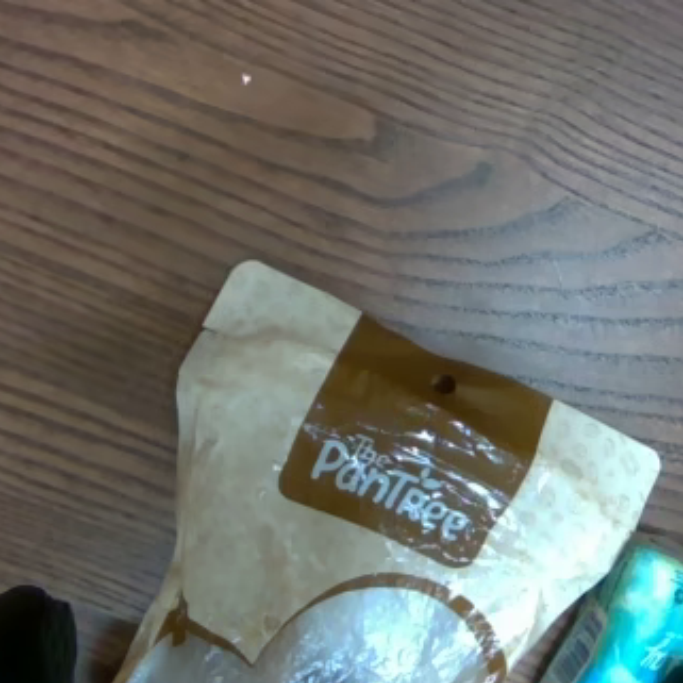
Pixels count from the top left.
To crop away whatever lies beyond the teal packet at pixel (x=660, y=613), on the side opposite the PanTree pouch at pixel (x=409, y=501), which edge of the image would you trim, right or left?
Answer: right
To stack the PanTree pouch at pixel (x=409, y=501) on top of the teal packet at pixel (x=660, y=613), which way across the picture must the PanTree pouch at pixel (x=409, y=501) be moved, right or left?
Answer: right
